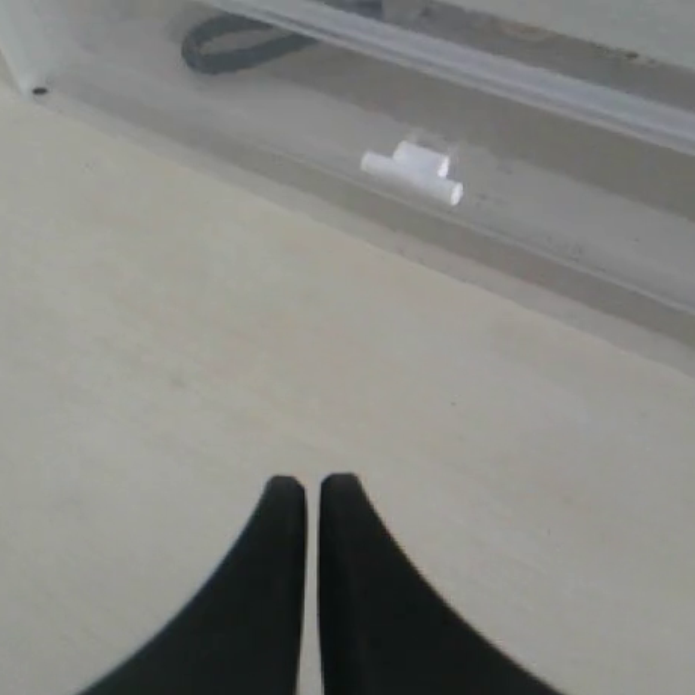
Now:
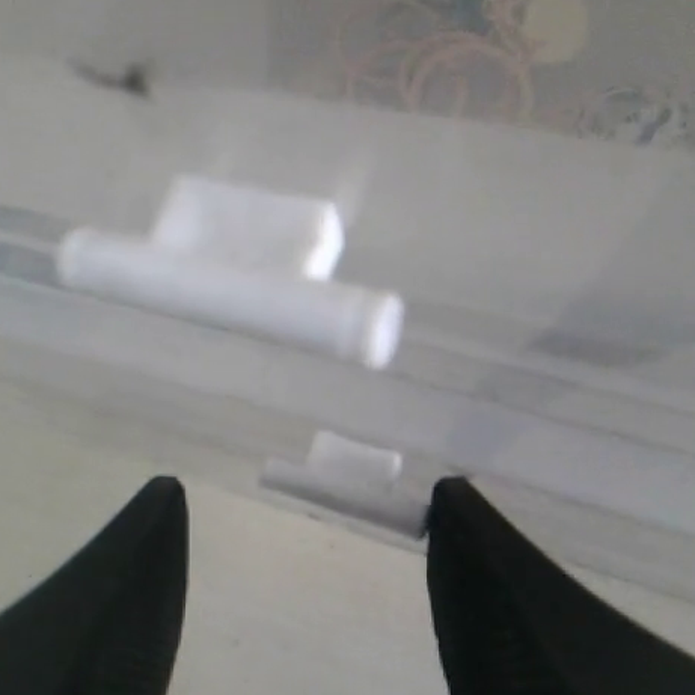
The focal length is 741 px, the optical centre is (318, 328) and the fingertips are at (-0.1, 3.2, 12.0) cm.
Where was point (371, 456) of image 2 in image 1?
[430, 156]
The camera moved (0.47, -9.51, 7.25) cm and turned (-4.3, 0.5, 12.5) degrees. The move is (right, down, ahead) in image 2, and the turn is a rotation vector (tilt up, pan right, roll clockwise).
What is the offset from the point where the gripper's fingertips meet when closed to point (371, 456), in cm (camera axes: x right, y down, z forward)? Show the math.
Same point in image 1: (430, 156)
Lens distortion: small
Without the rotation = (430, 156) rotated by (4.3, -0.5, -12.5) degrees = (379, 77)
Disparity in y = 77 − 456 = -379 px
Pixels from centre = 77 − 328 = -251 px
Depth = (focal length × move down − pixels from centre × move ahead) / disparity = (741 × (-9.51) − (-251) × 7.25) / (-379) = (-7046.91 − (-1819.75)) / (-379) = -5227.16 / (-379) = 13.8 cm
Right of the camera = (x − centre x) × depth / focal length = (371 − 318) × 13.8 / 741 = 1.0 cm
Down from the camera = (y − centre y) × depth / focal length = (456 − 328) × 13.8 / 741 = 2.4 cm
From the fingertips = (right, down, depth) − fingertips = (1.0, 2.4, 13.8) − (-0.1, 3.2, 12.0) = (1.1, -0.8, 1.8) cm
Between the fingers? no
